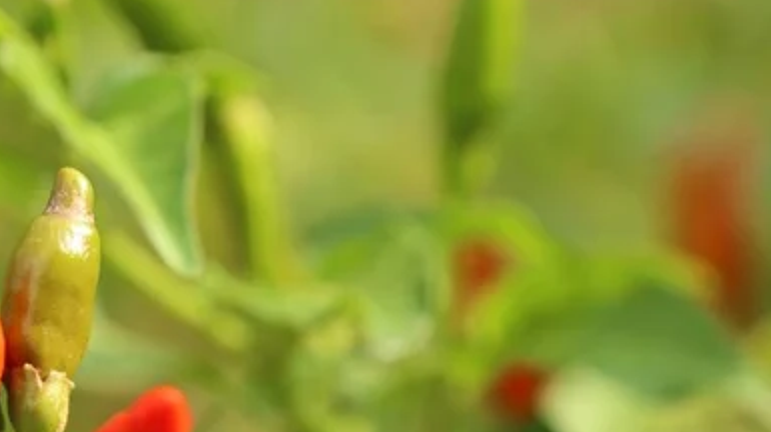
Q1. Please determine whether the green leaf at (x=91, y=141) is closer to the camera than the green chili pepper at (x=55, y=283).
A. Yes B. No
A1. B.

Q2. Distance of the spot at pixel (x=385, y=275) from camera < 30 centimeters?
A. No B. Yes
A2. A.

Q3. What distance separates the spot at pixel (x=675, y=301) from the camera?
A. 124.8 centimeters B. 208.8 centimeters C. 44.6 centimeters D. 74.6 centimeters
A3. C.

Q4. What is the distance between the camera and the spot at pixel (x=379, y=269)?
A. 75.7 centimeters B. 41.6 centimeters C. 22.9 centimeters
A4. B.

